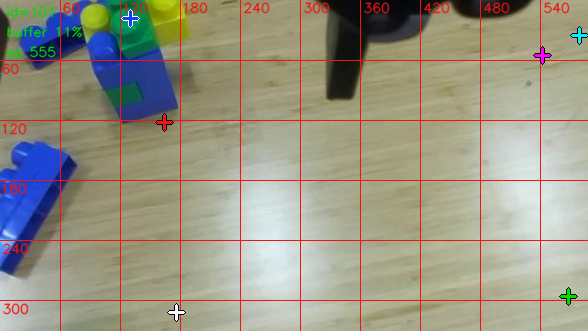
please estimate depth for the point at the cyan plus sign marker 0.701 m
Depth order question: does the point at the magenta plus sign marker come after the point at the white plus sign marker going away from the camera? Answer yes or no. yes
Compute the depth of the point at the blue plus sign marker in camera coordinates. 0.487 m
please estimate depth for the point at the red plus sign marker 0.634 m
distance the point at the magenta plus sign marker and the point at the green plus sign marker 0.270 m
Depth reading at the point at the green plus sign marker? 0.594 m
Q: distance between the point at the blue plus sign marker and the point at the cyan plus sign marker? 0.514 m
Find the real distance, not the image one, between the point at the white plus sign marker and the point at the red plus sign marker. 0.199 m
